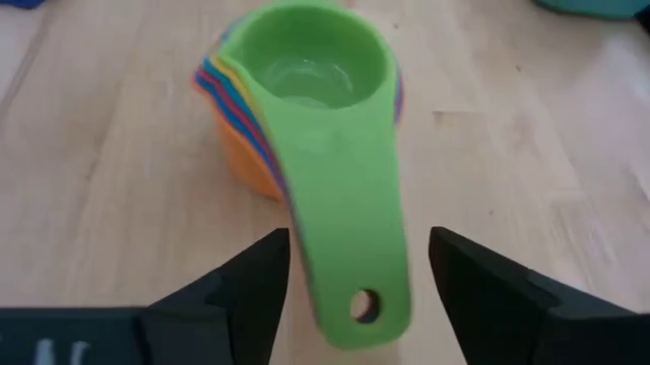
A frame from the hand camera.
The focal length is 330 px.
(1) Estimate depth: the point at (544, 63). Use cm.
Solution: 25.6 cm
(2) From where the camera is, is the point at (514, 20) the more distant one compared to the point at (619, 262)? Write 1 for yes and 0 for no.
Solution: 1
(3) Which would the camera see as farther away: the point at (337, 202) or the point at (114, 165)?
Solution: the point at (114, 165)
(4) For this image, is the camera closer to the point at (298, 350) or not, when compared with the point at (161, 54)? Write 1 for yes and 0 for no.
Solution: 1
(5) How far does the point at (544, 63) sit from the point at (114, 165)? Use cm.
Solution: 30.3 cm
